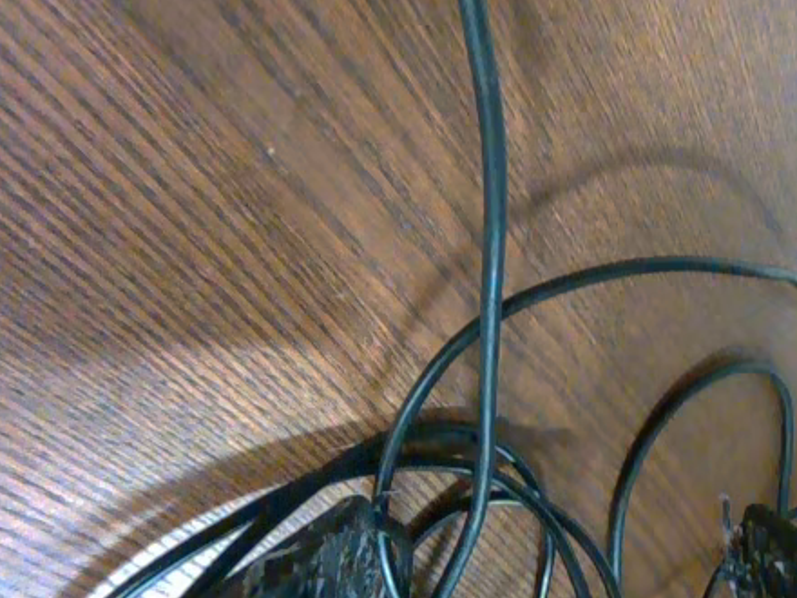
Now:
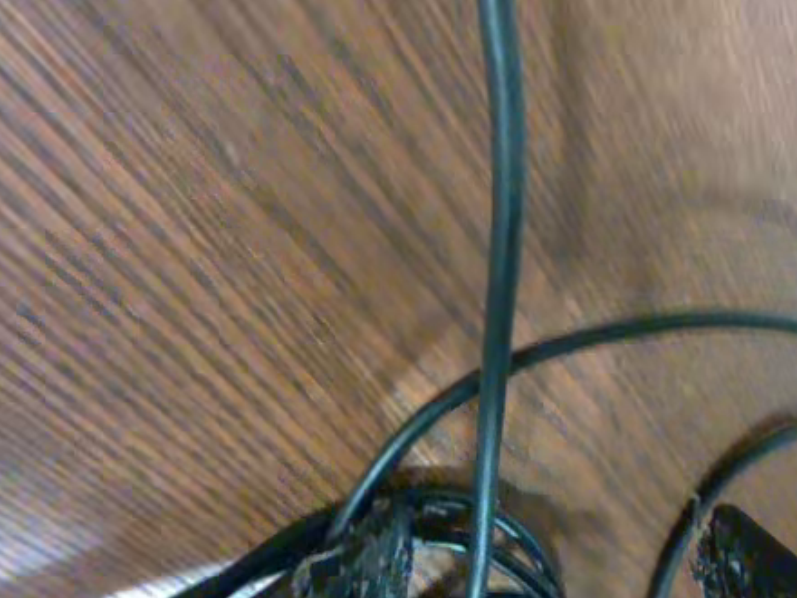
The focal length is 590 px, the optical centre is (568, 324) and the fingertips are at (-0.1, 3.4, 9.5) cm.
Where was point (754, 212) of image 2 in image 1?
[686, 181]
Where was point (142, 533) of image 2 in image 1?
[214, 443]
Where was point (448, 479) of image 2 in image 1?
[453, 416]
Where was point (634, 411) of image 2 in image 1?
[589, 349]
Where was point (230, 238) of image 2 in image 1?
[271, 215]
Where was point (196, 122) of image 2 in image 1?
[244, 127]
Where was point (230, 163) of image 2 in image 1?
[270, 158]
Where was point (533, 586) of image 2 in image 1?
[521, 495]
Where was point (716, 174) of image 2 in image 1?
[652, 152]
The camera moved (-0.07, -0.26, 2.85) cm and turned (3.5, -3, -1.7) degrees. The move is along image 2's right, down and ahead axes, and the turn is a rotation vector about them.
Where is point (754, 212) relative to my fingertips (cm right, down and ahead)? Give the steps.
Match in image 1: (686, 181)
Lens distortion: small
Without the rotation = (686, 181) rotated by (-3.5, 3, 1.7) degrees = (720, 221)
Parallax in x = 720 - 754 = -34 px
Pixels from centre = 720 - 568 = 152 px
Depth = (focal length * move right - pixels from centre * move ahead) / parallax = (590 * (-0.07) - 152 * 2.85) / (-34) = (-41.3 - 433.2) / (-34) = -474.5 / (-34) = 14.0 cm
Right of the camera = (x - centre x) * depth / focal length = (754 - 568) * 14.0 / 590 = 4.4 cm
Down from the camera = (y - centre y) * depth / focal length = (212 - 324) * 14.0 / 590 = -2.7 cm
From the fingertips = (right, down, depth) - fingertips = (4.4, -2.7, 14.0) - (-0.1, 3.4, 9.5) = (4.5, -6.1, 4.5) cm
Would closing now pinch that exact spot? no
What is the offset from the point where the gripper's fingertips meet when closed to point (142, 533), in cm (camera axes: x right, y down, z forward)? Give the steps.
Match in image 1: (214, 443)
Lens distortion: small
Without the rotation = (214, 443) rotated by (-3.5, 3, 1.7) degrees = (247, 467)
Parallax in x = 247 - 142 = 105 px
Pixels from centre = 247 - 568 = -321 px
Depth = (focal length * move right - pixels from centre * move ahead) / parallax = (590 * (-0.07) - (-321) * 2.85) / 105 = (-41.3 - (-914.85)) / 105 = 873.55 / 105 = 8.3 cm
Right of the camera = (x - centre x) * depth / focal length = (142 - 568) * 8.3 / 590 = -6.0 cm
Down from the camera = (y - centre y) * depth / focal length = (533 - 324) * 8.3 / 590 = 2.9 cm
From the fingertips = (right, down, depth) - fingertips = (-6.0, 2.9, 8.3) - (-0.1, 3.4, 9.5) = (-5.9, -0.5, -1.2) cm
Would closing now pinch that exact spot? no
